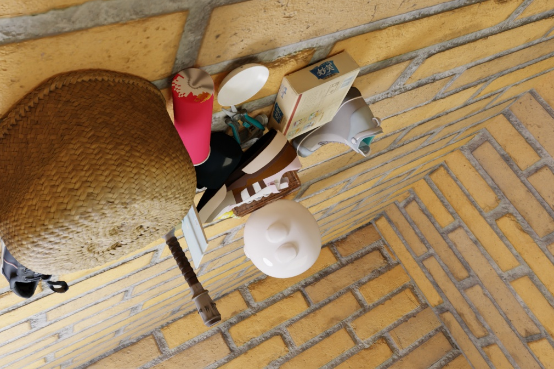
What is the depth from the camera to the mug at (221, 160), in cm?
107.0
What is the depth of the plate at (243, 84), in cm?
89.0
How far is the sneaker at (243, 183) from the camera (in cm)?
114.2
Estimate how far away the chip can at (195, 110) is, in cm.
88.1
